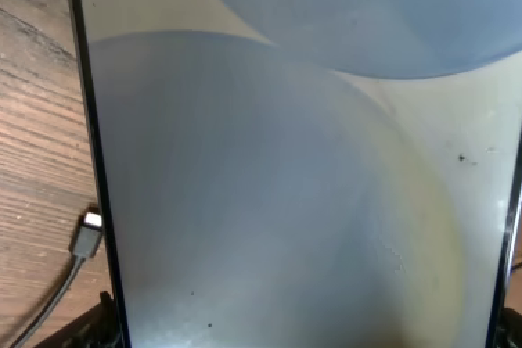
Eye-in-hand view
**What's the move from fingertips to the small rectangular smartphone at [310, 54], per gripper axis in centimeters? Digits only. Positive means right and down and forward.**
(+0.0, -5.7, +0.1)

